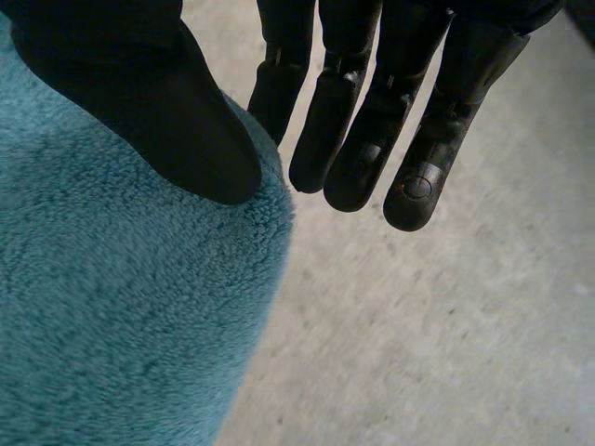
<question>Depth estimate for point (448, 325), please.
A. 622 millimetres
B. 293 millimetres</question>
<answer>A</answer>
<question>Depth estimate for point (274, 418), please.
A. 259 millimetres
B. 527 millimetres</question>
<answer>B</answer>
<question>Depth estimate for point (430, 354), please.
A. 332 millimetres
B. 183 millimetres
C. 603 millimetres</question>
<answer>C</answer>
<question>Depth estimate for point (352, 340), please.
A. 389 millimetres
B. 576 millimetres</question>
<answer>B</answer>
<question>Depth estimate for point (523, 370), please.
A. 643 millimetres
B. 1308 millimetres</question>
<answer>A</answer>
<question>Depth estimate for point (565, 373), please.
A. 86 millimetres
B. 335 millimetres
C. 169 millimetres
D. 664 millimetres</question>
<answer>D</answer>
